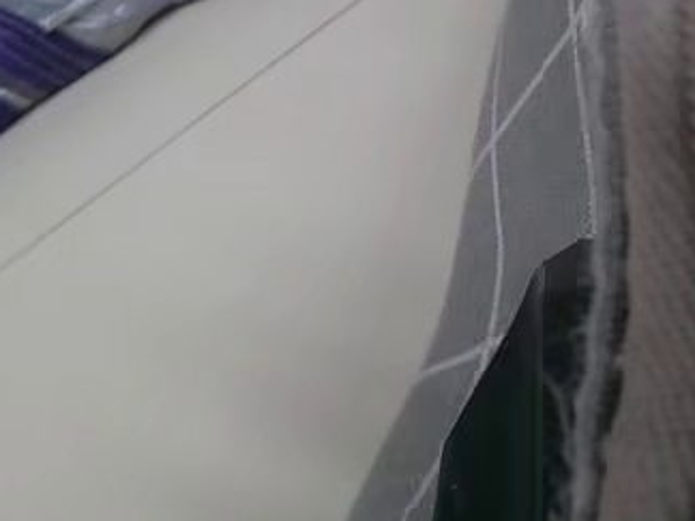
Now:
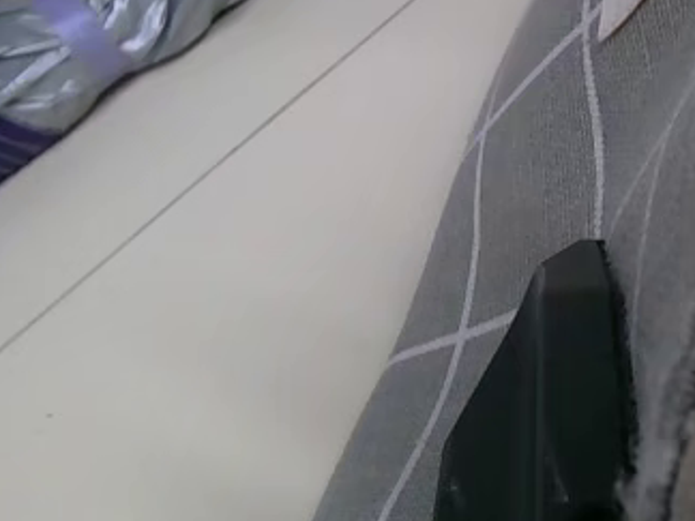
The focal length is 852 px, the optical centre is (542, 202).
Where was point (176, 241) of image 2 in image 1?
[222, 133]
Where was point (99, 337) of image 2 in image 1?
[157, 205]
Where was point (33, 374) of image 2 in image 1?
[99, 233]
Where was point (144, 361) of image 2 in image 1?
[199, 219]
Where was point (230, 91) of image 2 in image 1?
[266, 19]
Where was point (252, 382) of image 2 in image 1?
[293, 228]
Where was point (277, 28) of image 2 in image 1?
out of view
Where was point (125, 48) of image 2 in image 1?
out of view
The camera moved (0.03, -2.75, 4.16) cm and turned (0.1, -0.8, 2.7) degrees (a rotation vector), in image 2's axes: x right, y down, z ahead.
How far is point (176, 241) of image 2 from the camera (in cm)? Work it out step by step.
In image 1: (222, 133)
Lens distortion: small
With the camera's turn undone = (222, 133) rotated by (-0.1, 0.8, -2.7) degrees = (233, 150)
Parallax in y = 150 - 241 = -91 px
Pixels from centre = 150 - 202 = -52 px
Depth = (focal length * move down - pixels from centre * move ahead) / parallax = (852 * (-2.75) - (-52) * 4.16) / (-91) = (-2343 - (-216.32)) / (-91) = -2126.68 / (-91) = 23.4 cm
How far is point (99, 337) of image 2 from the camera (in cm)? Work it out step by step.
In image 1: (157, 205)
Lens distortion: small
With the camera's turn undone = (157, 205) rotated by (-0.1, 0.8, -2.7) degrees = (172, 224)
Parallax in y = 224 - 337 = -113 px
Pixels from centre = 224 - 202 = 22 px
Depth = (focal length * move down - pixels from centre * move ahead) / parallax = (852 * (-2.75) - 22 * 4.16) / (-113) = (-2343 - 91.52) / (-113) = -2434.52 / (-113) = 21.5 cm
